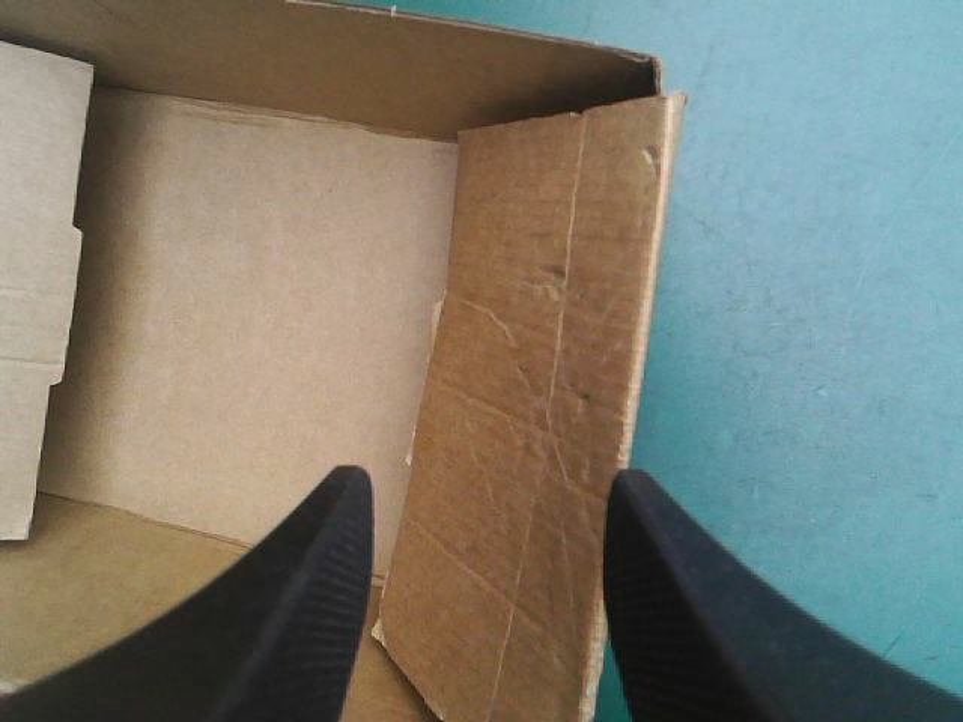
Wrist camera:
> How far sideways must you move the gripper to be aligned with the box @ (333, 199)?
For the box @ (333, 199): 6.0 centimetres to the left.
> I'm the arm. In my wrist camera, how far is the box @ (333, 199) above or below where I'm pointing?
Go 1.6 centimetres up.
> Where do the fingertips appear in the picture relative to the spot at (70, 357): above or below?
The fingertips appear below the spot at (70, 357) in the picture.
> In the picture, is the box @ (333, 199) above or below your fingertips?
In the picture, the box @ (333, 199) is above the fingertips.
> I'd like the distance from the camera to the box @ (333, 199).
It's 29.5 centimetres away.
